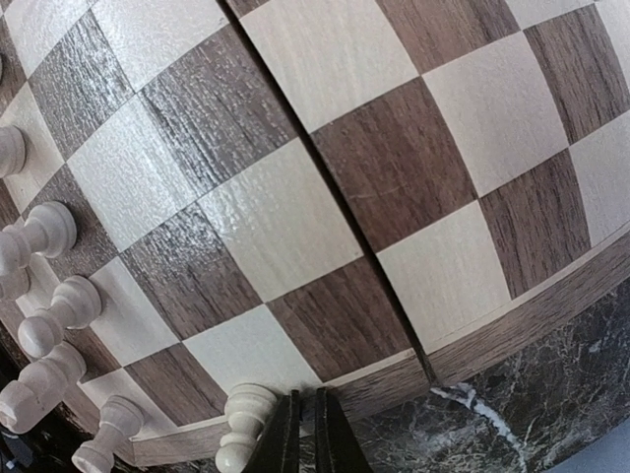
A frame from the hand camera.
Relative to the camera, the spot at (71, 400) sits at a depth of 10.6 cm.
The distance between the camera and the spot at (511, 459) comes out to 13.6 cm.
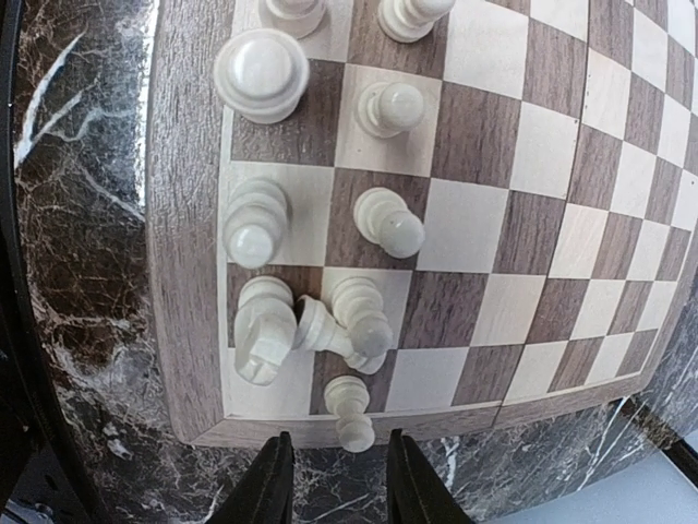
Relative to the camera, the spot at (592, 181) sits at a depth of 12.1 cm.
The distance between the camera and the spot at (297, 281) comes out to 11.6 cm.
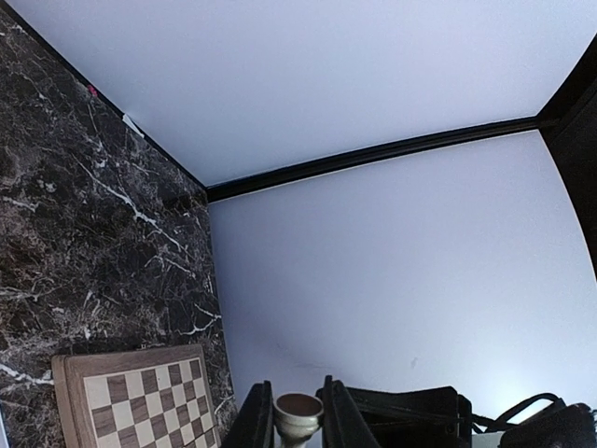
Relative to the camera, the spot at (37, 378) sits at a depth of 20.5 cm.
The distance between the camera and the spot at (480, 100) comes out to 61.8 cm.
